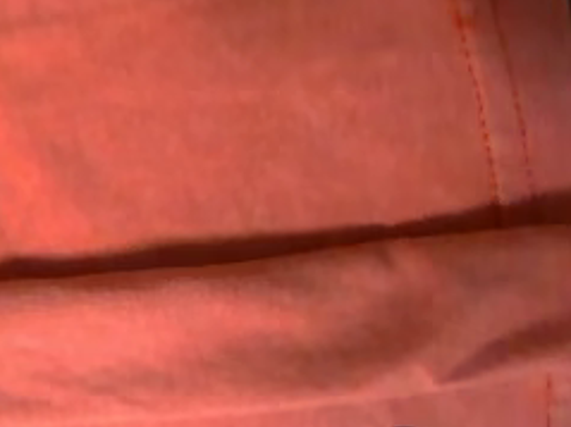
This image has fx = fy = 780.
Is the gap between the camera and the point at (185, 56) smaller than 12 cm? Format: JSON
=> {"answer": false}
Need the farther of the point at (27, 339) and the point at (495, 34) from the camera. Format: JSON
=> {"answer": "point at (27, 339)"}
what is distance of the point at (125, 292) to the camera
Give it in centimeters. Format: JSON
=> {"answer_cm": 17.9}
How far off is the point at (445, 192) from whoever took this picture, in centimeters? Format: JSON
=> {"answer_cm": 16.8}
How far off is the point at (555, 237) from whoever took this picture, in centimeters? Format: JSON
=> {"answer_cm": 16.7}
Give an estimate of the distance between the point at (185, 56) and the point at (495, 34). Give it in centimeters. Format: JSON
=> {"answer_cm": 6.0}
